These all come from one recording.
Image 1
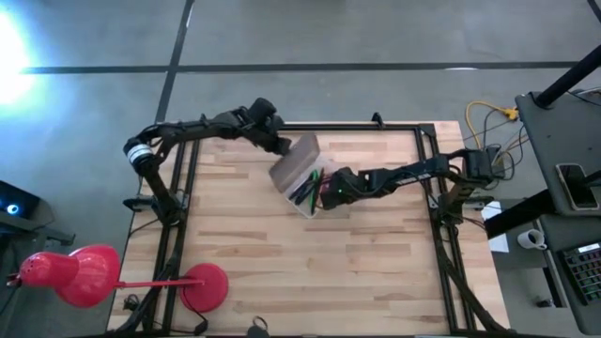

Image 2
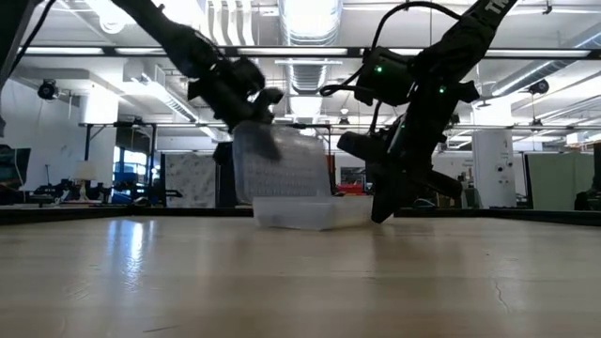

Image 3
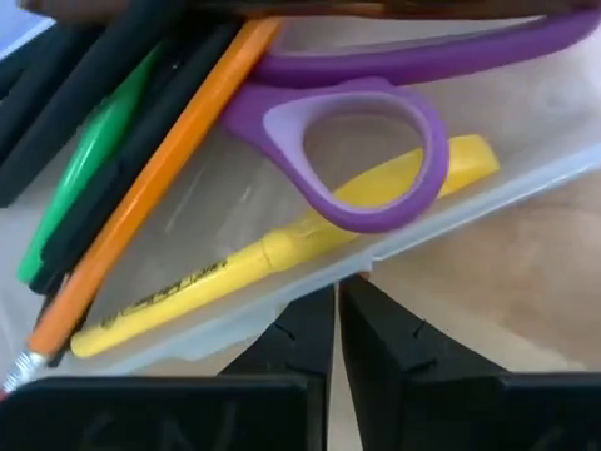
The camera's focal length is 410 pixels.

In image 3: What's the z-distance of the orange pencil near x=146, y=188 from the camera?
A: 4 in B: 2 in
A
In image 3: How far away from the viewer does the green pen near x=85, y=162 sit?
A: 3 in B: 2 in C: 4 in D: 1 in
C
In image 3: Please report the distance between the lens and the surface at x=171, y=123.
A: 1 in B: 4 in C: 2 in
B
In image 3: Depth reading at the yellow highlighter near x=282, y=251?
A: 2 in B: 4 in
B
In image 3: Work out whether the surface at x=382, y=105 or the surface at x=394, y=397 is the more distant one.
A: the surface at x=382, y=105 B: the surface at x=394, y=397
A
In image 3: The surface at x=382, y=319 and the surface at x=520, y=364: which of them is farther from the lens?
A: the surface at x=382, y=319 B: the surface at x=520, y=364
B
